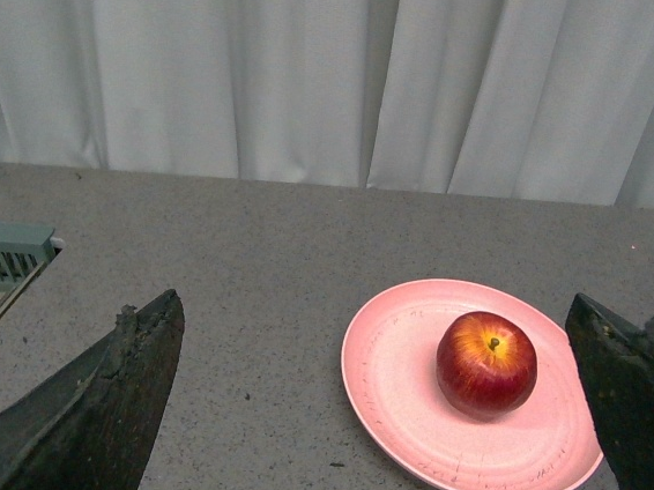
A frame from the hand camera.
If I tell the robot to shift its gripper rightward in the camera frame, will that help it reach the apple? yes
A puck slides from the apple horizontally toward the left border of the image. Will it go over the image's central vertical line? yes
